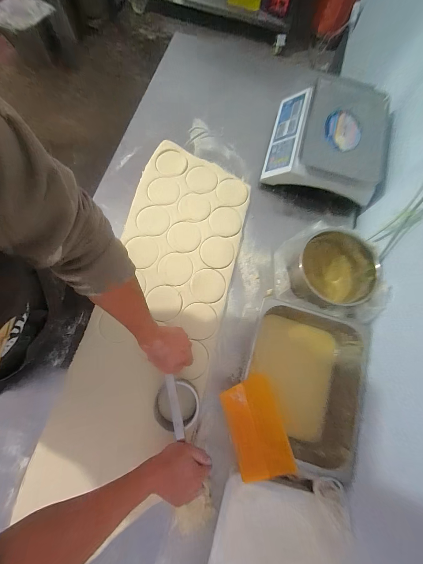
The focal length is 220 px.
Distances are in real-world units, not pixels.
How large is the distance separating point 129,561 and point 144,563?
3.5 cm

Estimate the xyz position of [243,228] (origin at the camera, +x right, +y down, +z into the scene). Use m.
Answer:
(0.097, -0.164, 0.684)

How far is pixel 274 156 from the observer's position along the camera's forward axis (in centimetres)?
71.3

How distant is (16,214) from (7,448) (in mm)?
636

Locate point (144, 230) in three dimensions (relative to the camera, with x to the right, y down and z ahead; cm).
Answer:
(-19.8, -15.3, 66.0)

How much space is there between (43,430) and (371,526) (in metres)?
0.74

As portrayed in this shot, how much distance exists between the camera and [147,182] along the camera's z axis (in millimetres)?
699

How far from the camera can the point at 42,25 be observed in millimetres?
1732

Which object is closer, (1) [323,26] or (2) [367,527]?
(2) [367,527]

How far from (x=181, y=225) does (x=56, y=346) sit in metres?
0.47

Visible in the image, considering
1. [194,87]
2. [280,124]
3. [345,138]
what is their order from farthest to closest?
[194,87] → [280,124] → [345,138]

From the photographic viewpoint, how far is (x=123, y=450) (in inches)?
21.02

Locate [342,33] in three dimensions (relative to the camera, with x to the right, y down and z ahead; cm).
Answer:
(102.8, -195.0, 176.5)

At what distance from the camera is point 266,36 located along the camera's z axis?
198.9 cm

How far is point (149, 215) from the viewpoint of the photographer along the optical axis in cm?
67.2

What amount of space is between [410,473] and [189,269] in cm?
67.1

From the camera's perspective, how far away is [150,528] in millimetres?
503

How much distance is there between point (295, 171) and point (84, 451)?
2.982 ft

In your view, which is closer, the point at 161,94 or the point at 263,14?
the point at 161,94

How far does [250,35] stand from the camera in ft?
6.55

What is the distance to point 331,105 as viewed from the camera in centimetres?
68.4

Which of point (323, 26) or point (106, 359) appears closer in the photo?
point (106, 359)

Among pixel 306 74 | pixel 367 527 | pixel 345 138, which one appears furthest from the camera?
pixel 306 74
